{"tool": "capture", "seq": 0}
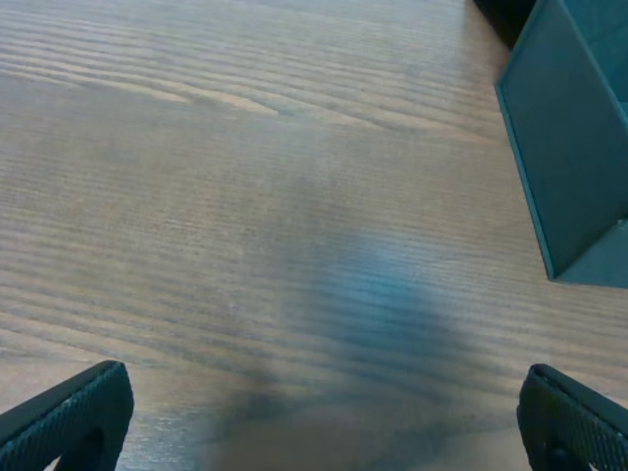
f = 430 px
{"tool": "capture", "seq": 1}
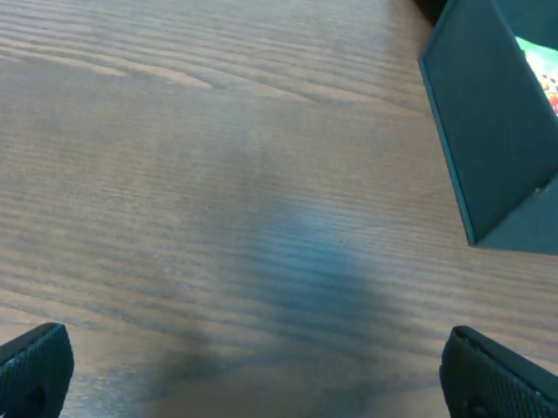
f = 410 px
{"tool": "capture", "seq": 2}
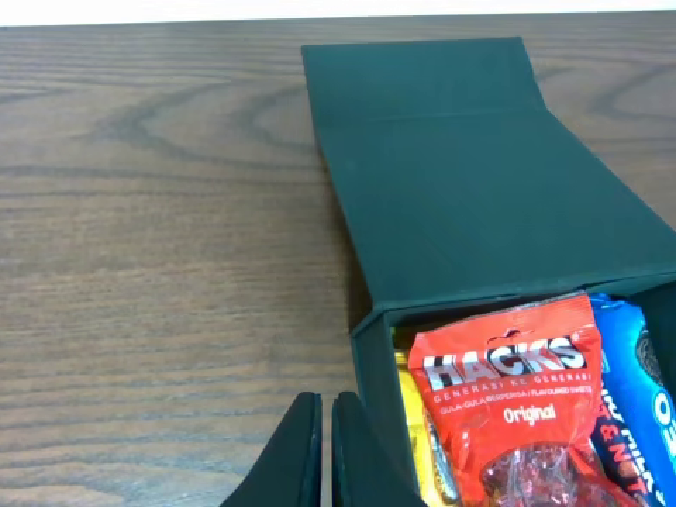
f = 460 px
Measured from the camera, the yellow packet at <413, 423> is 235 mm away.
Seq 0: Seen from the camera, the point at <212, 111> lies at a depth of 292 mm.
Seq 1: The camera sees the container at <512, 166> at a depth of 219 mm.
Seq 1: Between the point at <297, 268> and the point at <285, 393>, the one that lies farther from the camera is the point at <297, 268>.
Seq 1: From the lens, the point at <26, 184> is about 225 mm away.
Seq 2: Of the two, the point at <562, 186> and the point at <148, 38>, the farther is the point at <148, 38>.
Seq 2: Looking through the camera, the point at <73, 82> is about 343 mm away.
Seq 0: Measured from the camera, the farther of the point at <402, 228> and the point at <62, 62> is the point at <62, 62>.
